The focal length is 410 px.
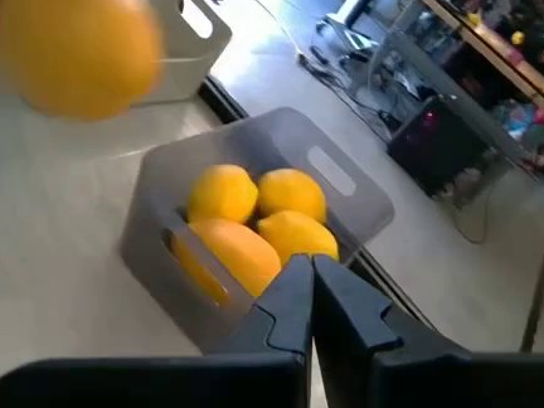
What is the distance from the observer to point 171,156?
0.875ft

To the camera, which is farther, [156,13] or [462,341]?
[462,341]

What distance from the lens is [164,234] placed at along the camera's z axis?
24.3cm

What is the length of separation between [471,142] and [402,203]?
59.9cm

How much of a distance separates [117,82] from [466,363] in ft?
0.443

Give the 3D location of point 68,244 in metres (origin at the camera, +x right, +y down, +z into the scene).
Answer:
(-0.133, 0.027, 0.268)

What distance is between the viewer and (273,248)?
31.0 cm

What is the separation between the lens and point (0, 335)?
216 mm

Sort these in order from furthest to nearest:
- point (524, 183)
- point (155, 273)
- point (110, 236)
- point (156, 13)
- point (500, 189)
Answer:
1. point (524, 183)
2. point (500, 189)
3. point (156, 13)
4. point (110, 236)
5. point (155, 273)

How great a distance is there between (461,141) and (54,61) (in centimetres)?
276.2

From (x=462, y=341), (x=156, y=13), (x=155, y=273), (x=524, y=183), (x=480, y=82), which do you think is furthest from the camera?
(x=524, y=183)

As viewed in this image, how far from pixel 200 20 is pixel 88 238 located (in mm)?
269

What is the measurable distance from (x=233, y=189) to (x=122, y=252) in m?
0.090

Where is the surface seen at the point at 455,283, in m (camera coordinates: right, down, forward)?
(0.998, 0.435, 2.197)

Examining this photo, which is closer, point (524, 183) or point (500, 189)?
point (500, 189)

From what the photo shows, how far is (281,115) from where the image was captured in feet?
1.205

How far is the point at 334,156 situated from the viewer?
37.9 centimetres

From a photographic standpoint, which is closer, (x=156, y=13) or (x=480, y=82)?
(x=156, y=13)

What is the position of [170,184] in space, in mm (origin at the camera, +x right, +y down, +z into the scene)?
(-71, -14, 287)

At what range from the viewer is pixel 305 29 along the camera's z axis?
140.39 inches

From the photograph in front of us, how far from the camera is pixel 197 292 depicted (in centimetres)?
24.4

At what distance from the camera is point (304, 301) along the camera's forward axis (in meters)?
0.076

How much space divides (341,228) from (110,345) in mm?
221
